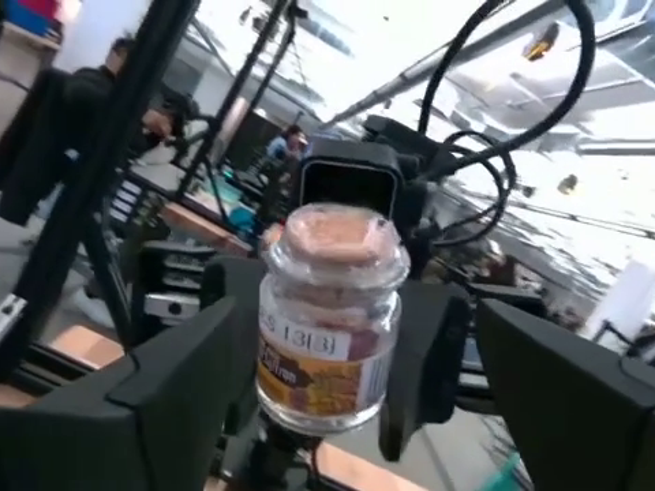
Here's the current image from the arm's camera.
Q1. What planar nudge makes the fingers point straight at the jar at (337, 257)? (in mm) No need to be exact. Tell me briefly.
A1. The offset is 7 millimetres to the left and 15 millimetres up.

